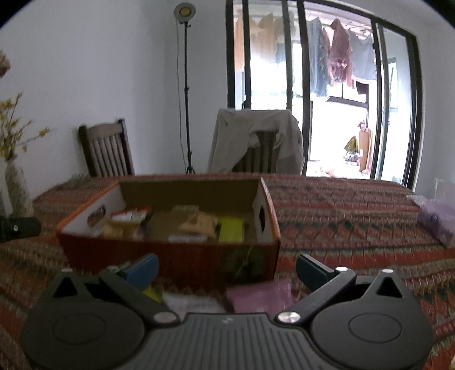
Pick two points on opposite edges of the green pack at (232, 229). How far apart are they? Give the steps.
Actual span ≈ 3.9 cm
Endpoints: (220, 229), (244, 230)
Span in pixels = √((244 − 220)² + (230 − 229)²) = 24 px
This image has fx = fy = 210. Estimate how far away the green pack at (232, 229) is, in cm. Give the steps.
Depth = focal length × actual span / span in pixels = 210 × 3.9 / 24 = 34.1 cm
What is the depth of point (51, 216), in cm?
43.5
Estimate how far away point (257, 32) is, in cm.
176.4
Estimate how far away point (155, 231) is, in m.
0.39
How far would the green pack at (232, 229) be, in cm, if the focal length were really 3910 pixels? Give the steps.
Depth = focal length × actual span / span in pixels = 3910 × 3.9 / 24 = 635.4 cm
